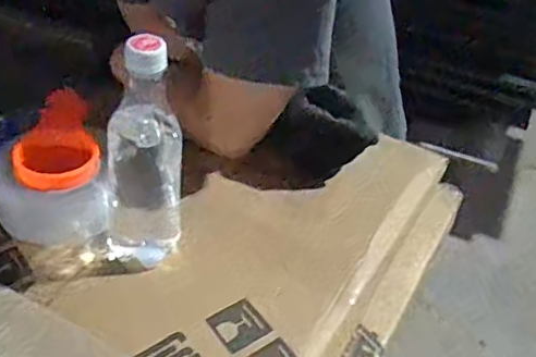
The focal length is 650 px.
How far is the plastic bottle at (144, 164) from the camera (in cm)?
54.5
